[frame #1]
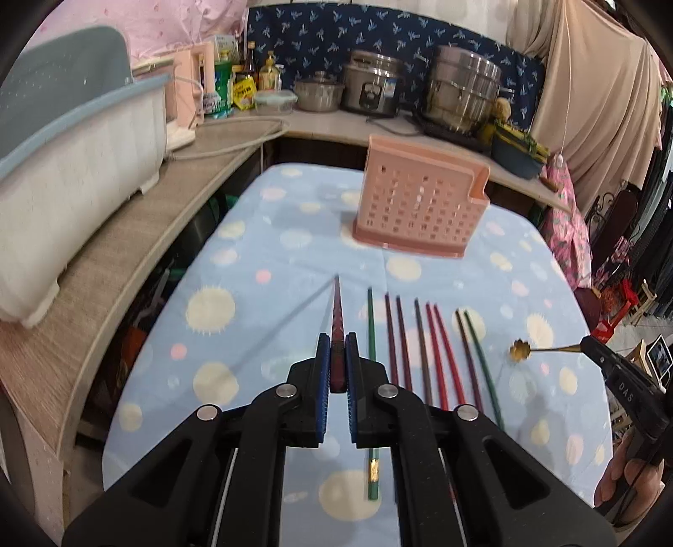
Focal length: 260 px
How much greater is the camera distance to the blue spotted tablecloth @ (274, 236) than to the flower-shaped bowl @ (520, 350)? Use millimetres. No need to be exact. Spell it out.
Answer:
One hundred twelve millimetres
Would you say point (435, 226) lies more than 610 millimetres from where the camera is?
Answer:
No
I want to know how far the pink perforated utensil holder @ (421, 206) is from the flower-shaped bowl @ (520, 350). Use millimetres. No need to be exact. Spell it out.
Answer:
Two hundred twenty-nine millimetres
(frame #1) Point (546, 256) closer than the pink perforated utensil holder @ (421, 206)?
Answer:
No
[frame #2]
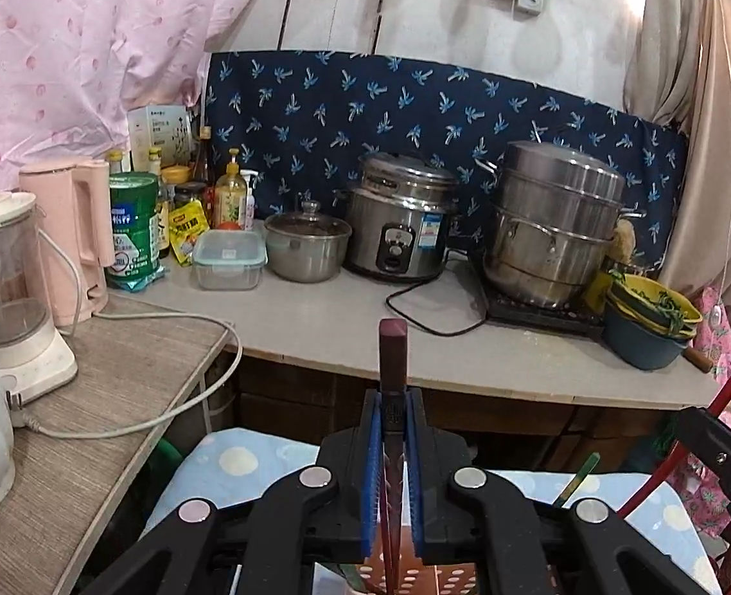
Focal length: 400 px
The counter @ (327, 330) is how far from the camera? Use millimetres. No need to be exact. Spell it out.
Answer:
Six hundred sixty-four millimetres
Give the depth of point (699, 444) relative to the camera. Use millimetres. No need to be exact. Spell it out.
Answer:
One hundred twenty-three millimetres
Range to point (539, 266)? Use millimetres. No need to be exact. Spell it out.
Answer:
Seven hundred twenty-two millimetres
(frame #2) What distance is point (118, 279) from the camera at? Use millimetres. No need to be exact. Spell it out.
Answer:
Six hundred forty-four millimetres
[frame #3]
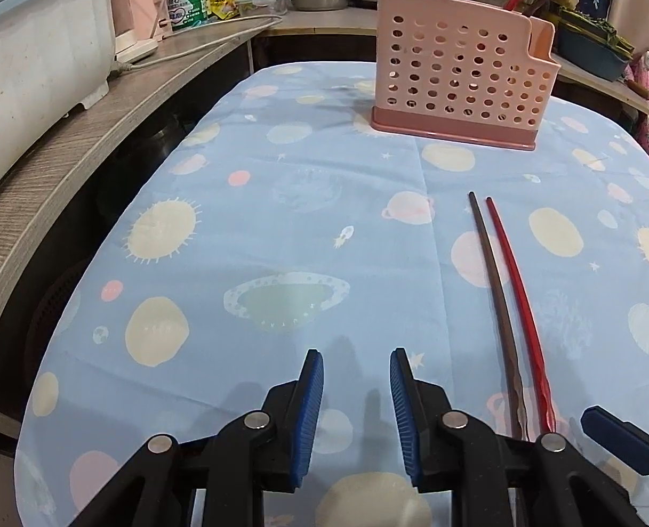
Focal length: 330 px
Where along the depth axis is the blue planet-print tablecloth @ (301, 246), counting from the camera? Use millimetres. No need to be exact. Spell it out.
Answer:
Two hundred seventeen millimetres
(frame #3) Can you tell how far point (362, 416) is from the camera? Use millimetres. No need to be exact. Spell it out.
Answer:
One hundred forty-seven millimetres
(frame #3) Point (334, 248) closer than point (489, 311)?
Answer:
No
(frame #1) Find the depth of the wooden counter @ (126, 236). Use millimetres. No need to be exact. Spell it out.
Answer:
Two hundred forty-three millimetres
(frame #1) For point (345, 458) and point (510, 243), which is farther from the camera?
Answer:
Point (510, 243)
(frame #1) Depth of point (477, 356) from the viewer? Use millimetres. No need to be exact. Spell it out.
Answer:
Two hundred sixty-four millimetres
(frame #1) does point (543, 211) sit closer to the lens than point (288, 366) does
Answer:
No
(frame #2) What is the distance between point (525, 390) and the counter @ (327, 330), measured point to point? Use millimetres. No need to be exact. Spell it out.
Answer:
Three hundred forty-one millimetres
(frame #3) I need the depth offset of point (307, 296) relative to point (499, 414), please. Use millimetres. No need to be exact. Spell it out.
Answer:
Fifty-four millimetres
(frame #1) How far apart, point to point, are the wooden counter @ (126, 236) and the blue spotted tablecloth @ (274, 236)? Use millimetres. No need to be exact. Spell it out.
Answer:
Two hundred twelve millimetres
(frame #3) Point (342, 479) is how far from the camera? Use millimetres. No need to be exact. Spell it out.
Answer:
One hundred twenty-nine millimetres
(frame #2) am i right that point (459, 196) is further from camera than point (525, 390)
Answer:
Yes
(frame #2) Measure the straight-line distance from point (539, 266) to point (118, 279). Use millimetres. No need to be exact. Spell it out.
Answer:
Eight hundred fifteen millimetres
